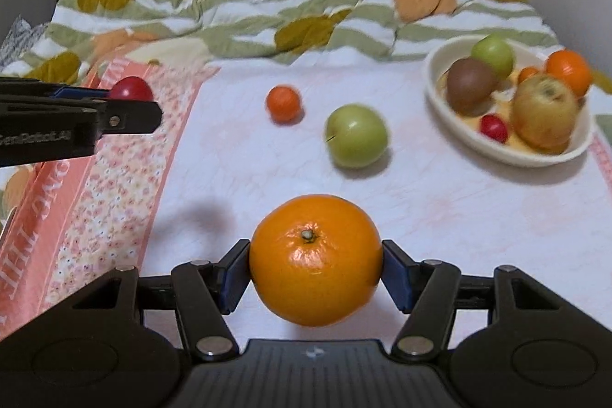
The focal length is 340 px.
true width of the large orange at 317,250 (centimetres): 5.1
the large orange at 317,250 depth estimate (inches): 4.5
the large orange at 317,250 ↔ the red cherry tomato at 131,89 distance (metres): 0.147
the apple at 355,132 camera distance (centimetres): 27.3
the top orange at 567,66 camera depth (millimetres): 280
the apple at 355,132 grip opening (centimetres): 5.1
